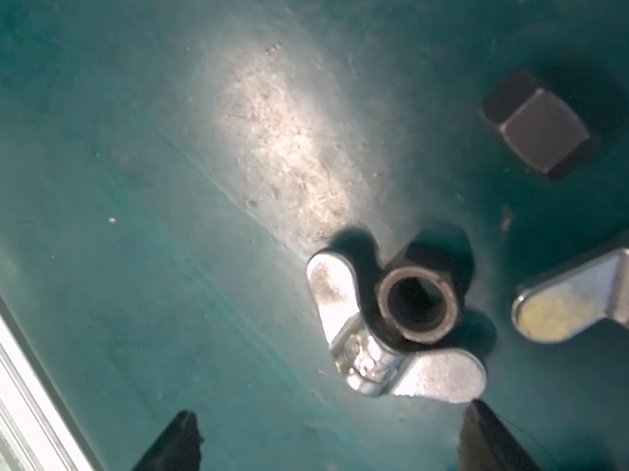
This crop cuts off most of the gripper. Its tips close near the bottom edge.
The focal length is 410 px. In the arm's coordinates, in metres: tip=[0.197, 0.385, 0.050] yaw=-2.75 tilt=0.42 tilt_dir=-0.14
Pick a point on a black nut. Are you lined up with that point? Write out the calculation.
Black nut: at (415, 303)
Going straight down, the gripper lands at: (345, 375)
Gap right in the image ≈ 0.017 m
Gap up in the image ≈ 0.020 m
Image right, in the arm's axes = (cos(yaw), sin(yaw)) = (cos(-2.75), sin(-2.75)) = (-0.924, -0.382)
Image up, in the arm's axes = (-sin(yaw), cos(yaw)) = (0.382, -0.924)
Move = gap right × image right + gap up × image up = 0.017 × (-0.924, -0.382) + 0.020 × (0.382, -0.924) = (-0.008, -0.025) m
Goal = tip + move = (0.197, 0.385) + (-0.008, -0.025) = (0.189, 0.360) m
Distance to move = √((-0.008)² + (-0.025)²) = 0.026 m
Lined up (within 0.02 m)? 0.026 ≥ 0.02, so no
